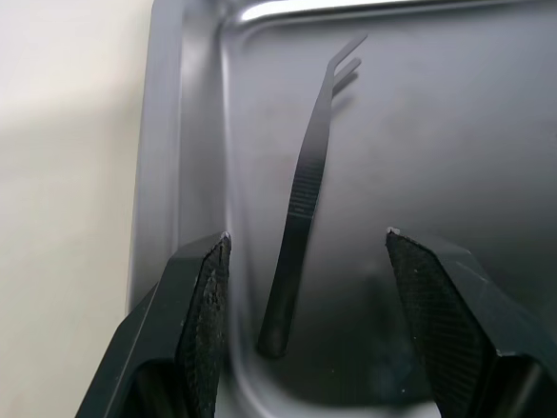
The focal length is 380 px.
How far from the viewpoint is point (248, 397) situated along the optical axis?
8.8 cm

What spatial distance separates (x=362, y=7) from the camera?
6.18 inches

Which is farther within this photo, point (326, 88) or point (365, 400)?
point (326, 88)

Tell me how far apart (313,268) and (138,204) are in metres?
0.052

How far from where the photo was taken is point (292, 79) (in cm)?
14.0

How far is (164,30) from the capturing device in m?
0.129

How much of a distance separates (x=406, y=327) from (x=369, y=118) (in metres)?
0.070

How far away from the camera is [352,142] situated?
0.126 m

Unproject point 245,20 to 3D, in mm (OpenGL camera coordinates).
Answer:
(-14, 78, -154)

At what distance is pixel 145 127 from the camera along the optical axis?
11.0 cm

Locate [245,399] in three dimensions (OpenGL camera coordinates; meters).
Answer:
(-0.008, -0.045, -0.088)

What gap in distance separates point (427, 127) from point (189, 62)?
0.276 ft

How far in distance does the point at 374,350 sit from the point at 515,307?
38 mm

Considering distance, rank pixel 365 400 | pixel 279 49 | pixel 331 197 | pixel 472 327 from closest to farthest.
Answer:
pixel 472 327 < pixel 365 400 < pixel 331 197 < pixel 279 49

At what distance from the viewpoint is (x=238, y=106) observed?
13.6 centimetres

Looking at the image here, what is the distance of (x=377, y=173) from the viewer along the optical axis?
120 millimetres

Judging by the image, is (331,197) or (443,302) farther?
(331,197)

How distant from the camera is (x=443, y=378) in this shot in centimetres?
7.2

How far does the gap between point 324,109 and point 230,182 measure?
0.043 metres

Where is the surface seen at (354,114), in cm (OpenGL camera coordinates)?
(2.7, 3.3, -13.1)

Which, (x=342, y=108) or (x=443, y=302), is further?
(x=342, y=108)

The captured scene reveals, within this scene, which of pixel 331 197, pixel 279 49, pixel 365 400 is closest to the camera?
pixel 365 400
